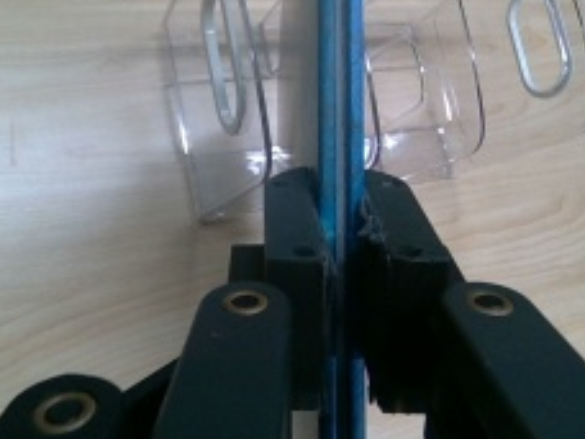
Estimate the real-world distance between the book seen at (339, 55) and the surface at (275, 365).
[a] 6.4 cm [b] 1.6 cm [c] 12.6 cm [d] 3.2 cm
a
The book seen at (339, 55) is how far from the camera?
[a] 5.2 cm [b] 10.5 cm
b
Who's farther from the camera here, the surface at (511, 240) or the surface at (96, 258)?
[a] the surface at (511, 240) [b] the surface at (96, 258)
a
Quick one: depth of the surface at (547, 219)?
[a] 199.6 cm [b] 82.8 cm [c] 128.5 cm [d] 53.3 cm
d
What's the distance to the surface at (206, 86) from the camera position?
[a] 28.4 cm [b] 19.8 cm [c] 40.8 cm [d] 58.6 cm
c
Need the closer of the surface at (275, 365) and the surface at (409, 127) to the camera.
[a] the surface at (409, 127) [b] the surface at (275, 365)
b
